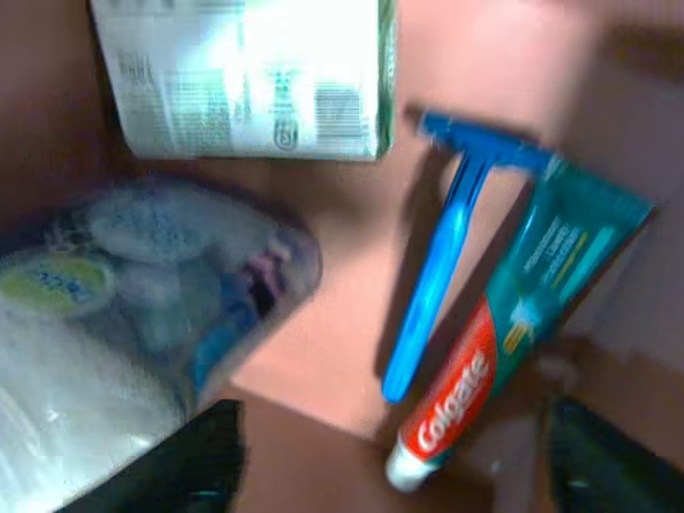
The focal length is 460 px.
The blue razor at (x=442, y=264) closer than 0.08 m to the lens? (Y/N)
N.
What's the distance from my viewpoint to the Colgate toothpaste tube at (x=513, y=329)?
0.152 m.
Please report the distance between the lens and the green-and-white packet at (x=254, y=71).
0.135 m.
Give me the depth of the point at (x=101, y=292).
0.114 m.
